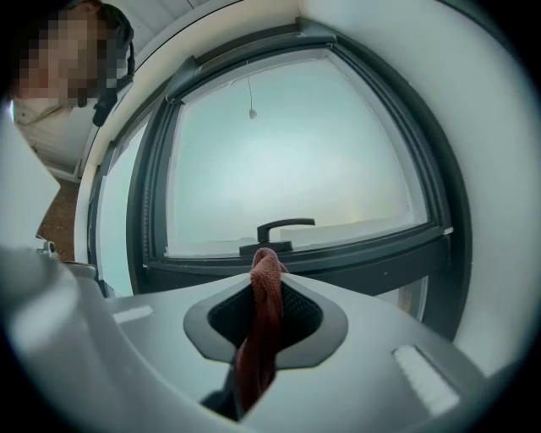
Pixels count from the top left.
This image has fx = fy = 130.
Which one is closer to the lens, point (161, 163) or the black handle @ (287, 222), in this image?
the black handle @ (287, 222)
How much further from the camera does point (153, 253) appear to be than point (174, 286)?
around 51 mm
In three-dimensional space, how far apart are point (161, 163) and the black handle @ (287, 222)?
around 530 mm
